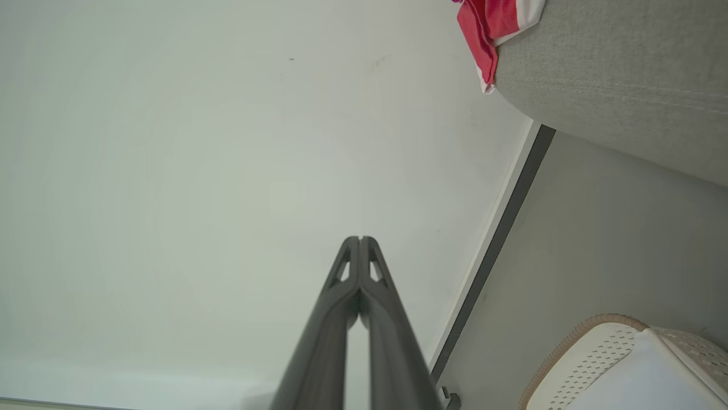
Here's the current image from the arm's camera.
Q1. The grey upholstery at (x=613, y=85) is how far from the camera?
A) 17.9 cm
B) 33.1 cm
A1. A

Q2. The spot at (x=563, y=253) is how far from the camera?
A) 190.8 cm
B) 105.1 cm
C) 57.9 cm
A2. C

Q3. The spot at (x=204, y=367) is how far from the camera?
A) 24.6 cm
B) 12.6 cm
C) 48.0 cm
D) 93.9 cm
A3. D

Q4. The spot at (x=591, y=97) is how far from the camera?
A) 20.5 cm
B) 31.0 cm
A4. A

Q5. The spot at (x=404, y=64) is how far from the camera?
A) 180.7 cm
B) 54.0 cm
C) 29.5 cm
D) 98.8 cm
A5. B

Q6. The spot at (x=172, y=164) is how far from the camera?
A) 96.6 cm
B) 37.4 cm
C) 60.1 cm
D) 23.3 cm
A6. C

